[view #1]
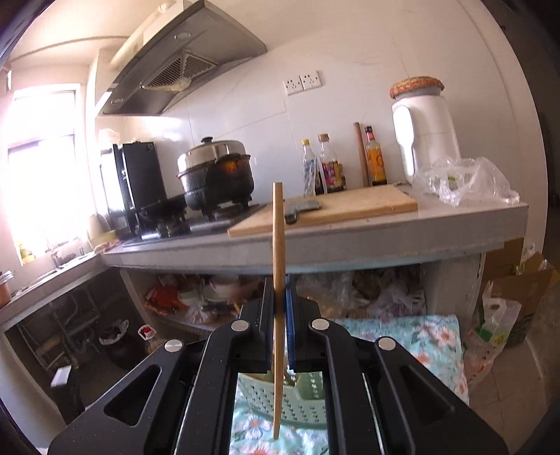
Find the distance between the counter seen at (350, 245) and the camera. 39.6 centimeters
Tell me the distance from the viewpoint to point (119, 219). 118.2 centimeters
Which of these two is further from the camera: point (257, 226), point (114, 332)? Point (114, 332)
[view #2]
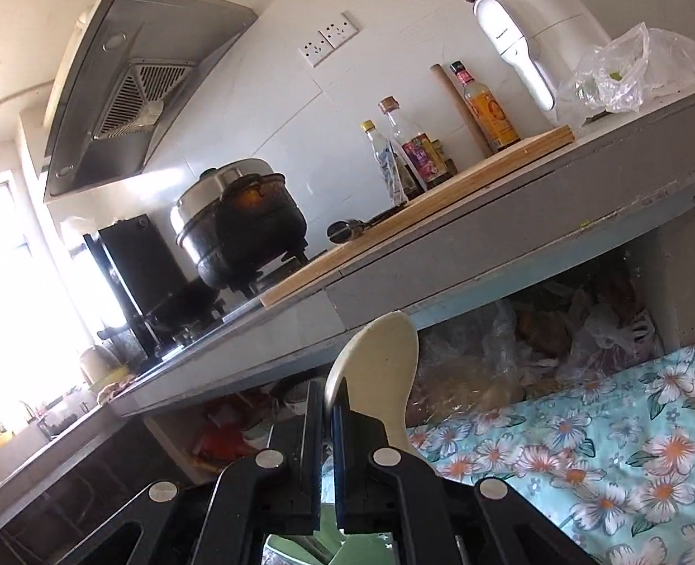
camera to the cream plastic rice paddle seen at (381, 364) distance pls 13.2 centimeters
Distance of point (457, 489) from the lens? 6.8 centimeters
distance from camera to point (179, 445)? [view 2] 97.5 centimeters
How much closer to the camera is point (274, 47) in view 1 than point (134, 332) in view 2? 31.3 centimeters
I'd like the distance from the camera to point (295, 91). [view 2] 88.2 centimeters
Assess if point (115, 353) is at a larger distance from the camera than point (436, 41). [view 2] Yes
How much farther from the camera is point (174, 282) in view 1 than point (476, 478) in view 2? 85.9 centimeters
